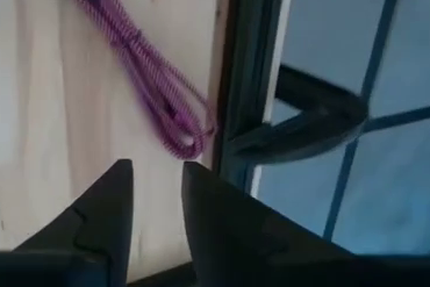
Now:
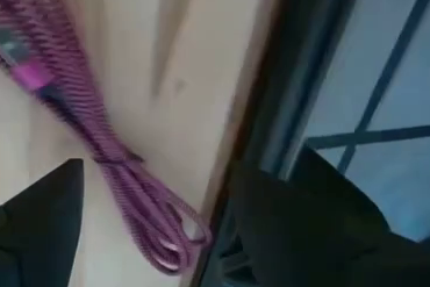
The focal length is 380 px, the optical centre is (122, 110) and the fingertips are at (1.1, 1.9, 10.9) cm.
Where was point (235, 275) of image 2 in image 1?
[246, 152]
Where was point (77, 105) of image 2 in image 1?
out of view
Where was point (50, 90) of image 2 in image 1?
out of view
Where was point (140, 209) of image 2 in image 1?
[154, 97]
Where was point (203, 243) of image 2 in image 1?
[214, 132]
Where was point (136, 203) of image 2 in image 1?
[151, 89]
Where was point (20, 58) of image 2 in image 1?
out of view
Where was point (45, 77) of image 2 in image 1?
out of view
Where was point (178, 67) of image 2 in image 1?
out of view
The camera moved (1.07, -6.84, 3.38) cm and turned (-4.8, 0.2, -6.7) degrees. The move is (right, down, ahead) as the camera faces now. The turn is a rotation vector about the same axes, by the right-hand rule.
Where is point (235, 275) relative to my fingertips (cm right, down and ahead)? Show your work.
In image 1: (246, 152)
Lens distortion: small
Without the rotation = (246, 152) rotated by (4.8, -0.2, 6.7) degrees = (240, 134)
Disparity in y = 134 - 275 = -141 px
Pixels from centre = 134 - 110 = 24 px
Depth = (focal length * move down - pixels from centre * move ahead) / disparity = (380 * (-6.84) - 24 * 3.38) / (-141) = (-2599.2 - 81.12) / (-141) = -2680.32 / (-141) = 19.0 cm
Right of the camera = (x - centre x) * depth / focal length = (235 - 122) * 19.0 / 380 = 5.7 cm
Down from the camera = (y - centre y) * depth / focal length = (275 - 110) * 19.0 / 380 = 8.2 cm
Offset = (right, down, depth) - fingertips = (5.7, 8.2, 19.0) - (1.1, 1.9, 10.9) = (4.6, 6.3, 8.1) cm
Between the fingers? no
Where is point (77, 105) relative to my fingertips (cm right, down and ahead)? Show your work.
In image 1: out of view, so can't triangulate
Depth by eye ~ 13.2 cm
Right of the camera = (x - centre x) * depth / focal length = (77 - 122) * 13.2 / 380 = -1.6 cm
Down from the camera = (y - centre y) * depth / focal length = (105 - 110) * 13.2 / 380 = -0.2 cm
Offset = (right, down, depth) - fingertips = (-1.6, -0.2, 13.2) - (1.1, 1.9, 10.9) = (-2.7, -2.1, 2.3) cm
Between the fingers? no
